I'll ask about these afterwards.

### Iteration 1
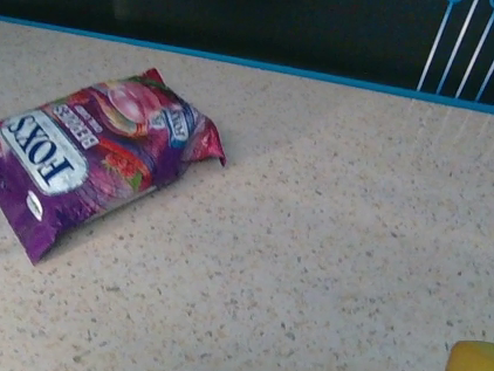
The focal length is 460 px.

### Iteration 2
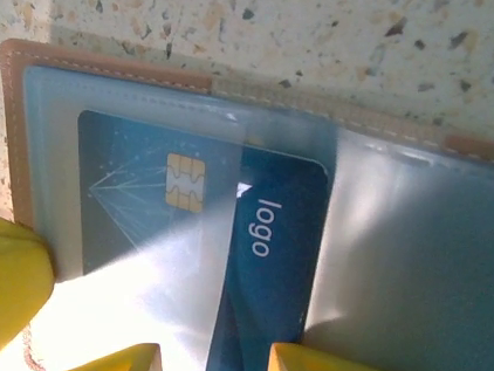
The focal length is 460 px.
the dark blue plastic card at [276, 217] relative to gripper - right: 1.1 cm, up: 3.2 cm and forward: 0.4 cm
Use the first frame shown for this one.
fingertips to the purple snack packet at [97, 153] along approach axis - 21.0 cm
